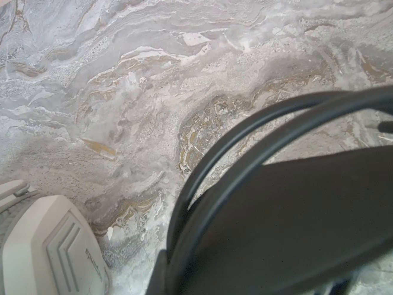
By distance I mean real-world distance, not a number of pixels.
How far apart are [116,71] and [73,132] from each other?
9.5 centimetres

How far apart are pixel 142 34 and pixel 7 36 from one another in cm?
20.8

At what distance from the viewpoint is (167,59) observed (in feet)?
0.872

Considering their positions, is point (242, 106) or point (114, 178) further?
point (242, 106)

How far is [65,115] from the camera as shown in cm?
24.5

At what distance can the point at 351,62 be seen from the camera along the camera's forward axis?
271 mm

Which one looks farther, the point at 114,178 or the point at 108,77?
the point at 108,77

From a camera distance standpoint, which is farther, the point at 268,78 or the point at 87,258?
the point at 268,78

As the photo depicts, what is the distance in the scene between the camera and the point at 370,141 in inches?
9.85

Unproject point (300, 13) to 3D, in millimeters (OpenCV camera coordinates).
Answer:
(136, -168, 285)

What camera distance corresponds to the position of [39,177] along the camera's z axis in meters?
0.228

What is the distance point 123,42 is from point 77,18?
8.5cm

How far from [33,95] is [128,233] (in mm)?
218

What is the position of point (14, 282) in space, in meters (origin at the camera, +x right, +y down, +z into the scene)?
(-0.117, 0.082, 0.116)

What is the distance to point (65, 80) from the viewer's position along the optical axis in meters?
0.256

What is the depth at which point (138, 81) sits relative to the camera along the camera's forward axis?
258 millimetres

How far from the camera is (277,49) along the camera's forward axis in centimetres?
27.2
